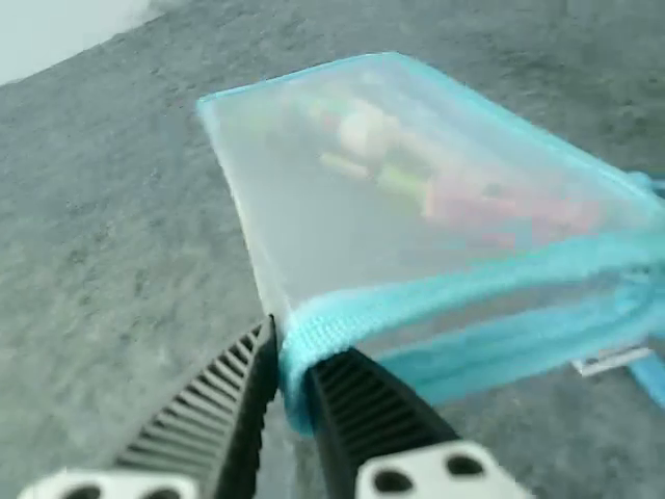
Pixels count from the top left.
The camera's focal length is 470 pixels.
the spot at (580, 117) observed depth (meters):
0.24
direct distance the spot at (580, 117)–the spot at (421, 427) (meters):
0.21
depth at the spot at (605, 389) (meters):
0.17
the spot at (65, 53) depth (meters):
0.37
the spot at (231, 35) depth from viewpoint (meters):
0.34
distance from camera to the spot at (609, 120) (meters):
0.23
